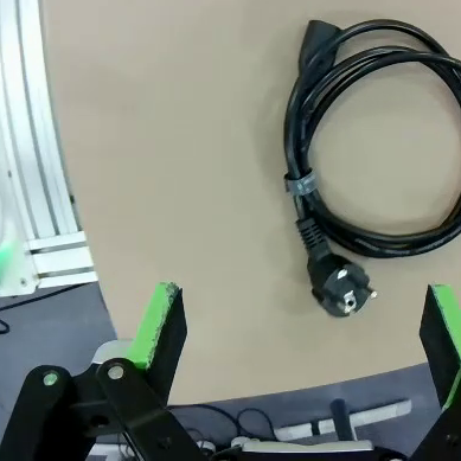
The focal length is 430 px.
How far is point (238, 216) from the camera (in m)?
0.289
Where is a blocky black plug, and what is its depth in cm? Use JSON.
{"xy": [341, 289], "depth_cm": 26.1}
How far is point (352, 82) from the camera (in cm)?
26.1
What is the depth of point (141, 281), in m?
0.294
